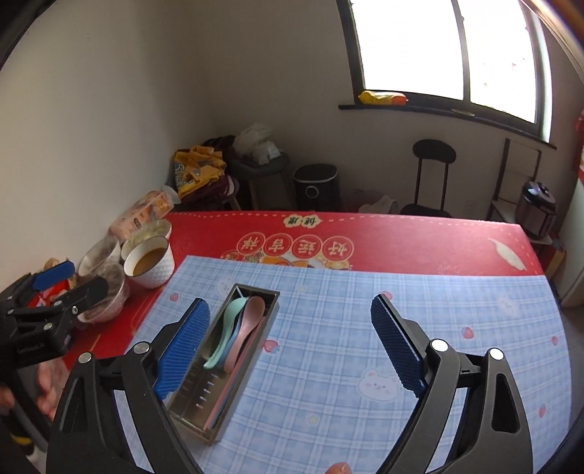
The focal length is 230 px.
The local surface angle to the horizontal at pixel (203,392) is 2 deg.
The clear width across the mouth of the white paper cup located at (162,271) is 13.9 cm.
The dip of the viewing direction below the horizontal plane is 39 deg.
